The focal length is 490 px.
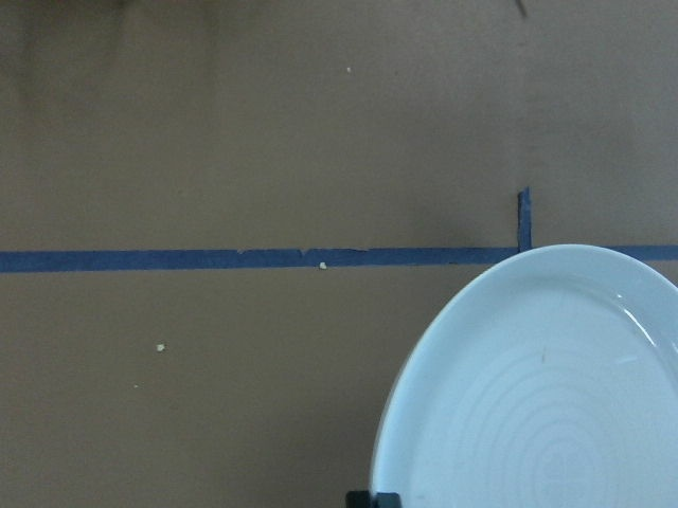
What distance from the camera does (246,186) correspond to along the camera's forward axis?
254mm

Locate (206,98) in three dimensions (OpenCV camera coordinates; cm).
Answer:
(-6.8, -8.1, 25.2)

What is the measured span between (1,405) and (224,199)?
137 mm

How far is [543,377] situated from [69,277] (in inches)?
8.46

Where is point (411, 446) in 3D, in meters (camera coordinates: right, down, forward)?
(0.026, 0.067, 0.176)

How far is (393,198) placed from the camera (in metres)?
0.27

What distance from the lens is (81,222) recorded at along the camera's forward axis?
23.3 cm

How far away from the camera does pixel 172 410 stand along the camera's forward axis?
0.24 m

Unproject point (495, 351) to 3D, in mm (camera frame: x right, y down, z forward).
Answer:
(60, 37, 191)

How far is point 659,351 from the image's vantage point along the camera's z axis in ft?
0.72

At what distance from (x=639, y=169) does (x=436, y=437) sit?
9.51 inches

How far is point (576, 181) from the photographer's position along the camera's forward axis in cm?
30.4

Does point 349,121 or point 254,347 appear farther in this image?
point 349,121

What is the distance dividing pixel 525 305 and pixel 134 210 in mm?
184

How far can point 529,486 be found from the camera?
0.19 m

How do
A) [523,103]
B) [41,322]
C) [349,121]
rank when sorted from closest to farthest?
[41,322] → [349,121] → [523,103]

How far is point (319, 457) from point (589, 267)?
0.16 metres

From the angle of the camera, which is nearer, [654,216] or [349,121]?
[349,121]

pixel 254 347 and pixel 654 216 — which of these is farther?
pixel 654 216

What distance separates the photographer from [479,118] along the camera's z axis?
29.0cm

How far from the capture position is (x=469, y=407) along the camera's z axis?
18.6 cm

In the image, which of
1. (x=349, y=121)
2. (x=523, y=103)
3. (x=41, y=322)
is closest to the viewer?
(x=41, y=322)

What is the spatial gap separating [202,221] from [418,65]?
0.15 m
